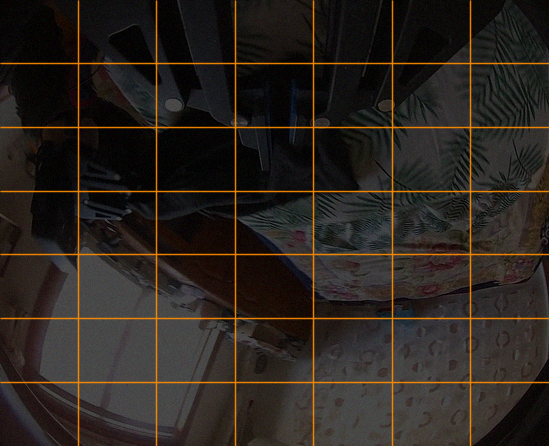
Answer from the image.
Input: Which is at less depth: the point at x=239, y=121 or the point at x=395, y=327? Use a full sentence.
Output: In this photo, of the point at x=239, y=121 and the point at x=395, y=327, the one closer to the camera is the point at x=239, y=121.
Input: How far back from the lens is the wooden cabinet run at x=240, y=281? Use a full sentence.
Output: The wooden cabinet run at x=240, y=281 has a depth from the camera of 1.42 meters.
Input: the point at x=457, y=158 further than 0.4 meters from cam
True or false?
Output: false
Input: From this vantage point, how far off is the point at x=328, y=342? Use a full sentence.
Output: The camera is separated from the point at x=328, y=342 by 1.67 meters.
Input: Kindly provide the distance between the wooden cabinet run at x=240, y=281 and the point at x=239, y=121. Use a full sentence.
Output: The real-world distance between the wooden cabinet run at x=240, y=281 and the point at x=239, y=121 is approximately 1.46 meters.
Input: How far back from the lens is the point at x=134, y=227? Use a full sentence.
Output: Looking through the camera, the point at x=134, y=227 is about 1.00 meters away.
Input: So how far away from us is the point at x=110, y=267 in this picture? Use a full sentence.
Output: The point at x=110, y=267 has a depth from the camera of 1.13 meters.
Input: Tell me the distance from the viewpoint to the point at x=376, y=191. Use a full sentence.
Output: By my estimate, the point at x=376, y=191 is 0.26 meters from the camera.
